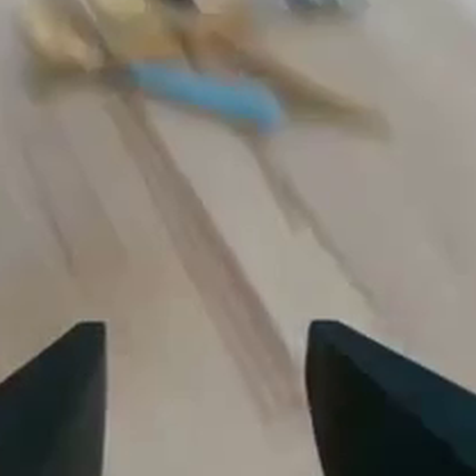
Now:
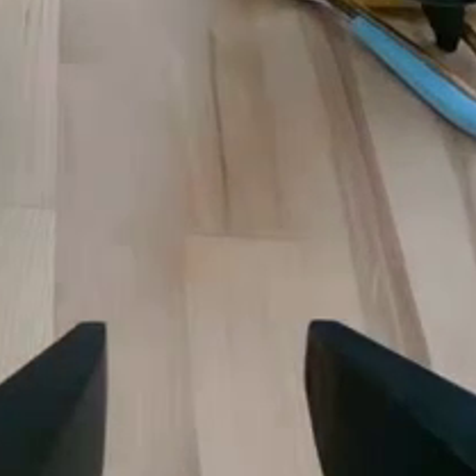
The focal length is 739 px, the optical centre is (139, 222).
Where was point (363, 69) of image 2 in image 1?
[153, 106]
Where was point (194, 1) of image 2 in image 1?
[3, 113]
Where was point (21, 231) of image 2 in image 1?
out of view
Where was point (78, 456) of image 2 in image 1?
on the gripper
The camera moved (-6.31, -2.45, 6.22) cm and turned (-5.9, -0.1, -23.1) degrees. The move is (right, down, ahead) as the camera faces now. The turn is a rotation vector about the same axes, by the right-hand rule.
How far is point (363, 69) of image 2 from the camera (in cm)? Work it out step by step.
Same point in image 1: (153, 106)
Lens distortion: small
Without the rotation = (153, 106) rotated by (5.9, 0.1, 23.1) degrees = (215, 44)
Parallax in x = 215 − 363 = -148 px
Pixels from centre = 215 − 139 = 76 px
Depth = (focal length × move right − pixels from centre × move ahead) ÷ parallax = (739 × (-6.31) − 76 × 6.22) ÷ (-148) = (-4663.09 − 472.72) ÷ (-148) = -5135.81 ÷ (-148) = 34.7 cm
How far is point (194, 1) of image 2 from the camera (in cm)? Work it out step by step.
Same point in image 1: (3, 113)
Lens distortion: small
Without the rotation = (3, 113) rotated by (5.9, 0.1, 23.1) degrees = (71, -10)
Parallax in x = 71 − 194 = -123 px
Pixels from centre = 71 − 139 = -68 px
Depth = (focal length × move right − pixels from centre × move ahead) ÷ parallax = (739 × (-6.31) − (-68) × 6.22) ÷ (-123) = (-4663.09 − (-422.96)) ÷ (-123) = -4240.13 ÷ (-123) = 34.5 cm
